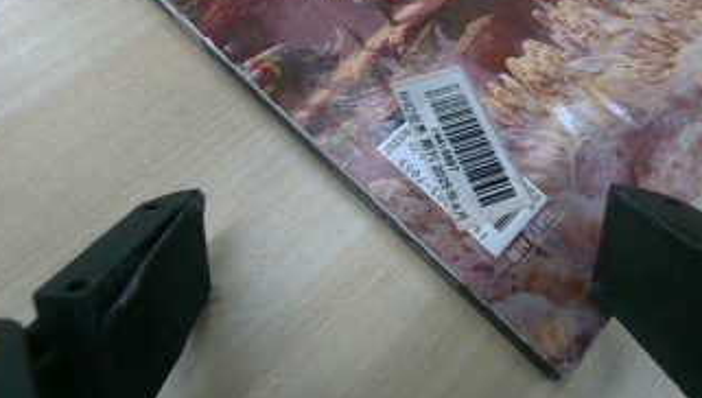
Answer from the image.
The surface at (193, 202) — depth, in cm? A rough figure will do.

8 centimeters

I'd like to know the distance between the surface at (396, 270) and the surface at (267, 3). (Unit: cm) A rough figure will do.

8 centimeters

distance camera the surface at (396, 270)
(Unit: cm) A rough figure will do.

10 centimeters

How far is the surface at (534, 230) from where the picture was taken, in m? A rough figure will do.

0.10 meters

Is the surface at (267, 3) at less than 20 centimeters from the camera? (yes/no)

Yes

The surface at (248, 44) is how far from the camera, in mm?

118 millimeters

